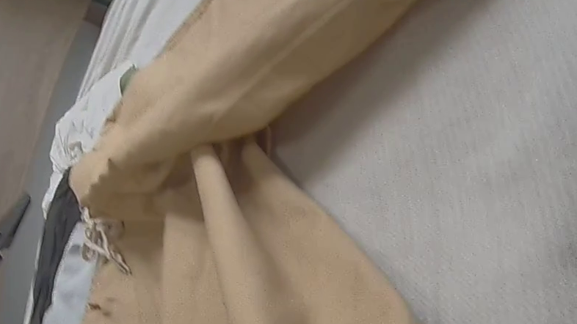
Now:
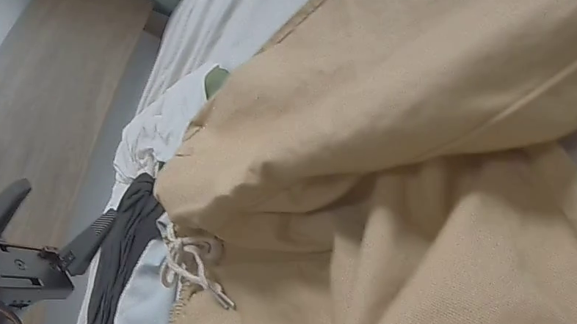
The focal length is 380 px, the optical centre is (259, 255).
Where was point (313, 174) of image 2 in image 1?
[143, 169]
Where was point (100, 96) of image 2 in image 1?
[42, 88]
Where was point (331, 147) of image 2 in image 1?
[144, 152]
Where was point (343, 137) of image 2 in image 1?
[148, 145]
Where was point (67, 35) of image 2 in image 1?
[8, 30]
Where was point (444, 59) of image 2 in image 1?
[196, 90]
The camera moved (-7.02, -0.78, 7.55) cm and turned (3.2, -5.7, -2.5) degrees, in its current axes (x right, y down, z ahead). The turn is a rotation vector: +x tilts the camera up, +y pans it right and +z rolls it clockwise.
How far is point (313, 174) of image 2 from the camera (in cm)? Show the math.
Same point in image 1: (143, 169)
Lens distortion: small
Corrected for the turn = (143, 169) rotated by (-3.2, 5.7, 2.5) degrees = (188, 189)
Disparity in x = 188 − 313 = -125 px
Pixels from centre = 188 − 259 = -71 px
Depth = (focal length × move right − pixels from centre × move ahead) ÷ disparity = (380 × (-7.02) − (-71) × 7.55) ÷ (-125) = (-2667.6 − (-536.05)) ÷ (-125) = -2131.55 ÷ (-125) = 17.1 cm
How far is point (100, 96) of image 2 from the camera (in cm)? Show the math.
Same point in image 1: (42, 88)
Lens distortion: too large to triangulate
Depth by eye ≈ 104.9 cm
